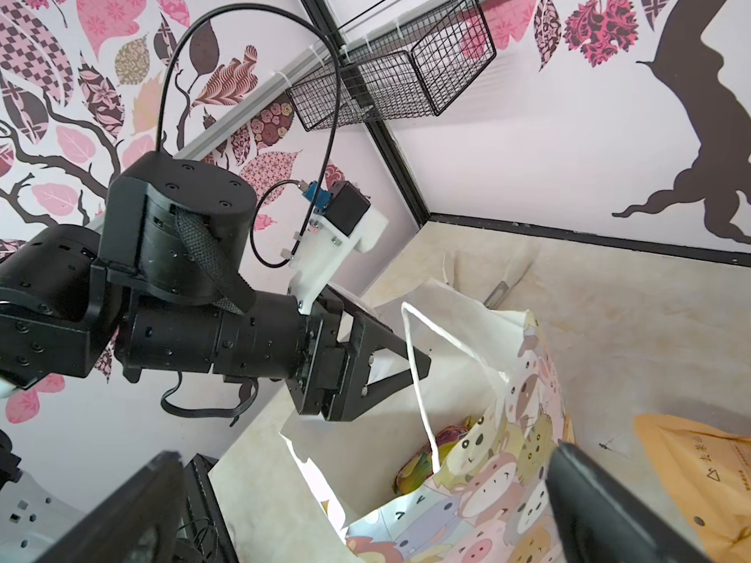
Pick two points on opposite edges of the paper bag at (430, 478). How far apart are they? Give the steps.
Physical size ≈ 18.8 cm
Edge pixels: (364, 559), (544, 341)
Size in pixels = √((544 − 364)² + (559 − 341)²) = 283 px
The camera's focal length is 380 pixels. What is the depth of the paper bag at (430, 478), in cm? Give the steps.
Depth = focal length × physical size / size in pixels = 380 × 18.8 / 283 = 25.2 cm
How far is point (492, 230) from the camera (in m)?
0.824
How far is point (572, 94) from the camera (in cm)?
55.4
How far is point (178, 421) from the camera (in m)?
0.749
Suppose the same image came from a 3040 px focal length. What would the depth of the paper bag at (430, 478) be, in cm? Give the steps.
Depth = focal length × physical size / size in pixels = 3040 × 18.8 / 283 = 202.0 cm
